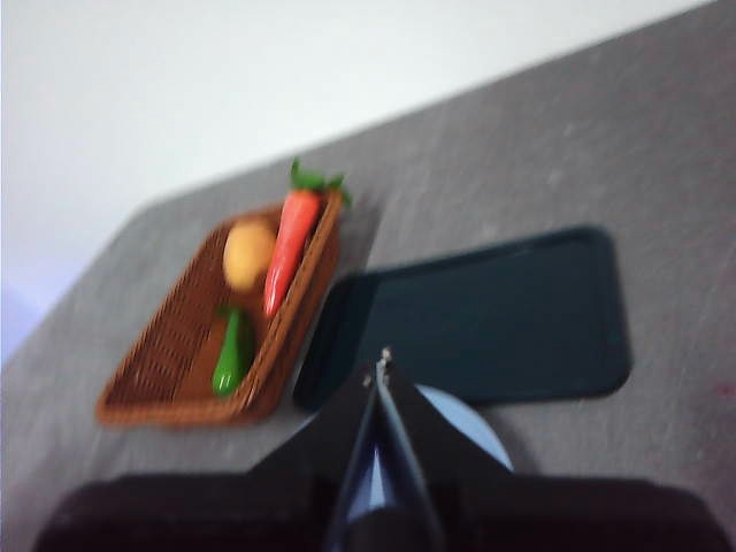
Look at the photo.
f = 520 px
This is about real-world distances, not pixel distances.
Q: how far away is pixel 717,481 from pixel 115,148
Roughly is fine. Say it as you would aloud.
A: thirty-nine inches
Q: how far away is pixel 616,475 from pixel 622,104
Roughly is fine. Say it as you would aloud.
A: fifteen inches
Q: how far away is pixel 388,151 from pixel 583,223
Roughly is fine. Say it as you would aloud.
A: thirteen inches
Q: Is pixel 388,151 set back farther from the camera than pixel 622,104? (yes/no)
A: yes
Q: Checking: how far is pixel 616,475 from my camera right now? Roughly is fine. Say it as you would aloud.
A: twelve inches
